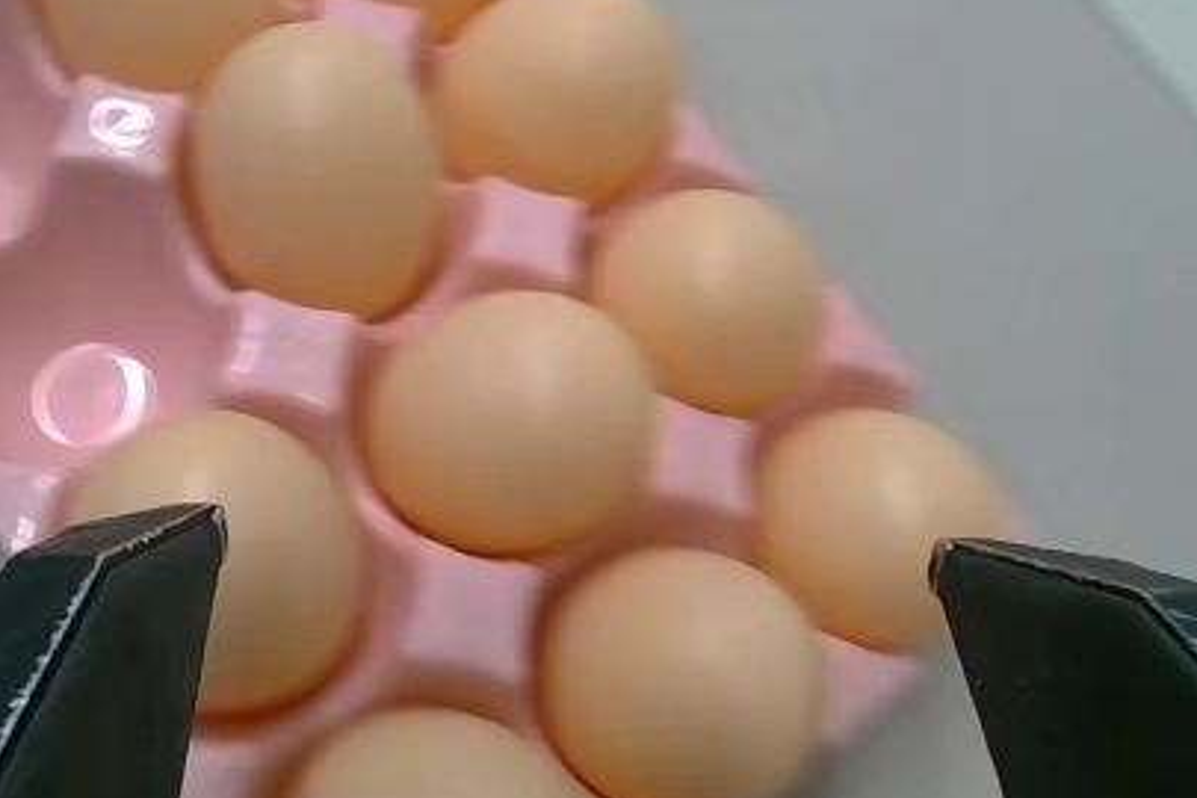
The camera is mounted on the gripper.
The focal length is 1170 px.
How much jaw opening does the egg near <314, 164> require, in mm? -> Best guess: 39 mm.
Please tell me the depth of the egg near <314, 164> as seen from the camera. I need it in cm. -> I'd say 17.3 cm.
